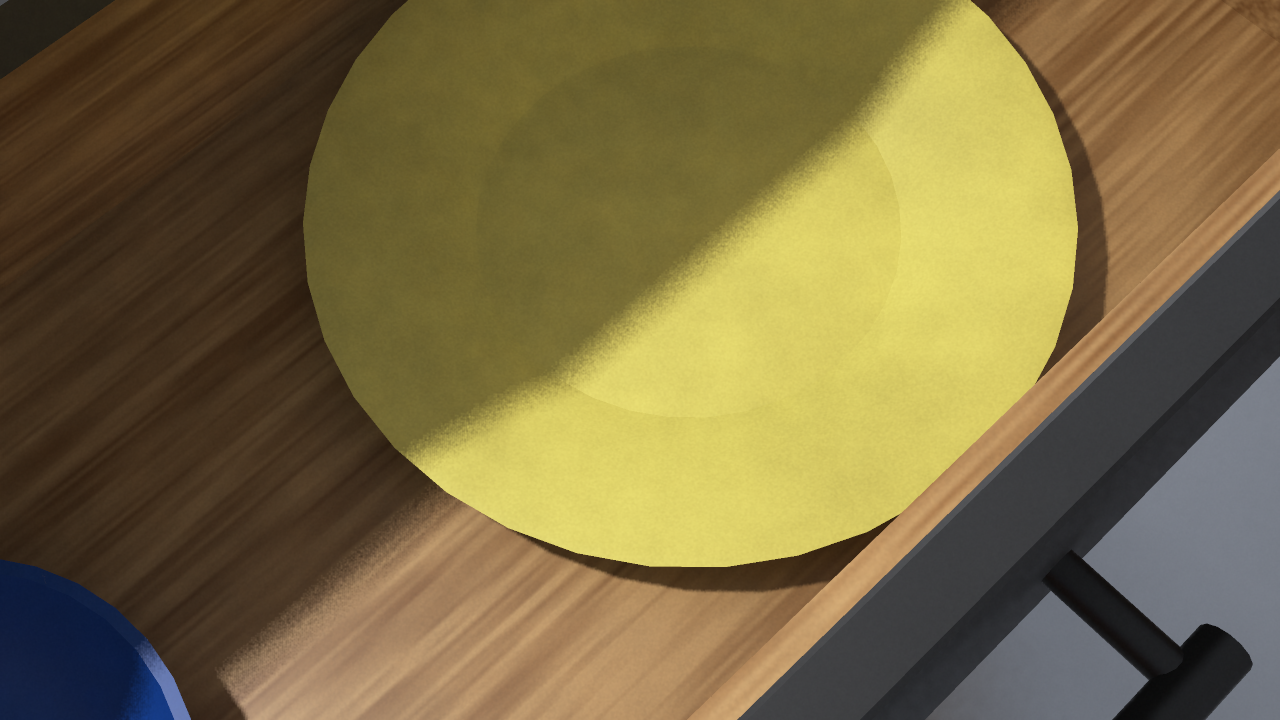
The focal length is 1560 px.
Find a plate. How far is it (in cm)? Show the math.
Position in the image: (689, 260)
Edges: (308, 283), (1072, 283)
Apparent size = 1072 - 308 = 764 px
Actual size ≈ 17.8 cm
Distance = focal length * actual size / apparent size = 1560 * 17.8 / 764 = 36.3 cm
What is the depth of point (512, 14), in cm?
40.1
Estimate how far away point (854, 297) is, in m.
0.37
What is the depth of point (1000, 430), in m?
0.24
